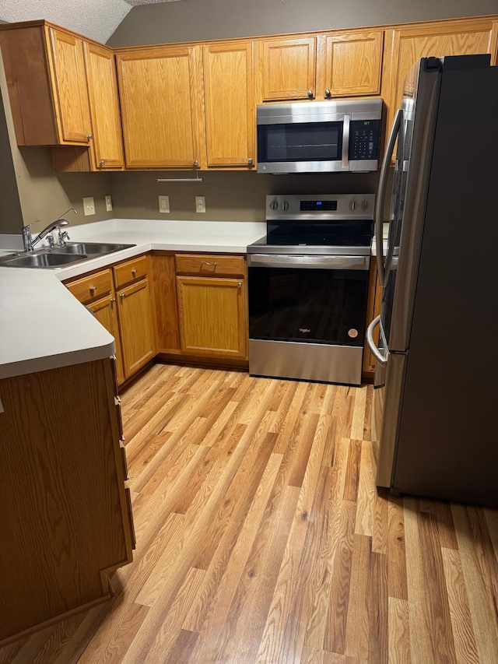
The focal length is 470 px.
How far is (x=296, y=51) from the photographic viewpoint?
2838mm

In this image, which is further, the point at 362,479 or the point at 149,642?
the point at 362,479

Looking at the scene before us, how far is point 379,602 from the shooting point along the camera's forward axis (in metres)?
1.54

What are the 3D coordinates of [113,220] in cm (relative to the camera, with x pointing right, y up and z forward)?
(-108, 89, 379)

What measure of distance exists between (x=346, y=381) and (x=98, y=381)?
2.02m

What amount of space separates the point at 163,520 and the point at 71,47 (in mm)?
2630

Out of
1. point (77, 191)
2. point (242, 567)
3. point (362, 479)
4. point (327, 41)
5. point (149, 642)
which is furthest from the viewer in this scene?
point (77, 191)

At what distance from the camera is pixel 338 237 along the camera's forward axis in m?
3.17

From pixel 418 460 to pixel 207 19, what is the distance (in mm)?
3058

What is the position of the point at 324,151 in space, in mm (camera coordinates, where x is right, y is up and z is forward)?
(464, 1103, 2896)

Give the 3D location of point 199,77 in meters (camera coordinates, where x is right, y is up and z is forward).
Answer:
(-0.32, 1.63, 3.03)

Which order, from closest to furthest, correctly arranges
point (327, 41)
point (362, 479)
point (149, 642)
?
point (149, 642), point (362, 479), point (327, 41)

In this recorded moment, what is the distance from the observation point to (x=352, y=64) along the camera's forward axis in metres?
2.78

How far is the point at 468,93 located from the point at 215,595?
1.83 meters

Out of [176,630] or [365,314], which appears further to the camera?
[365,314]

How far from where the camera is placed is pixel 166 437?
2.49 metres

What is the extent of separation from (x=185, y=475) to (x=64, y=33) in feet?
8.23

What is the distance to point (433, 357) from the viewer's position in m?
1.82

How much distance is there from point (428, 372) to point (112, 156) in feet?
8.22

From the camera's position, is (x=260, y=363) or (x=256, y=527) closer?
(x=256, y=527)

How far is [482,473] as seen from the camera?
75.4 inches

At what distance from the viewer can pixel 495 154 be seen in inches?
60.9

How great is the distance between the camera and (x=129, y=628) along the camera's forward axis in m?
1.46
